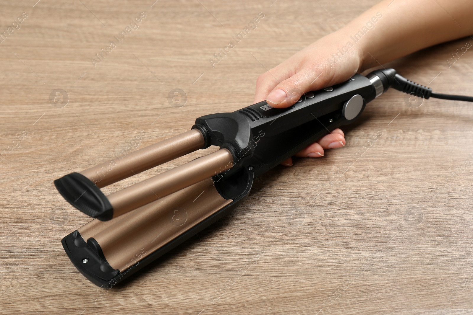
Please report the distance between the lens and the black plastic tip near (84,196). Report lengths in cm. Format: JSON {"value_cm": 33.7}
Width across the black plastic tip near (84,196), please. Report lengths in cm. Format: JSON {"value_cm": 1.9}
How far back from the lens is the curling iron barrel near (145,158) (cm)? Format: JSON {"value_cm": 37.6}
